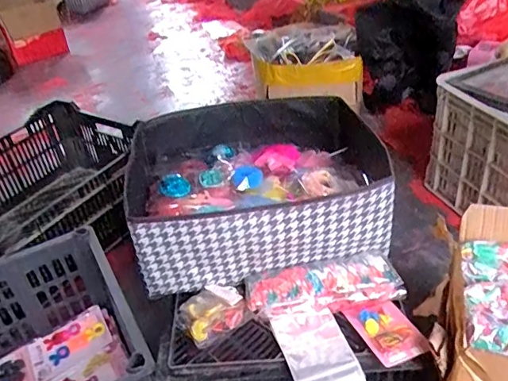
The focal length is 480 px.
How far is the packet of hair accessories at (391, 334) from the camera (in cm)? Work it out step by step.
Endpoints: (364, 302), (409, 360)
Actual span ≈ 10.7 cm
Span in pixels = √((409 - 364)² + (360 - 302)²) = 73 px
Depth = focal length · actual span / span in pixels = 480 · 10.7 / 73 = 70.4 cm
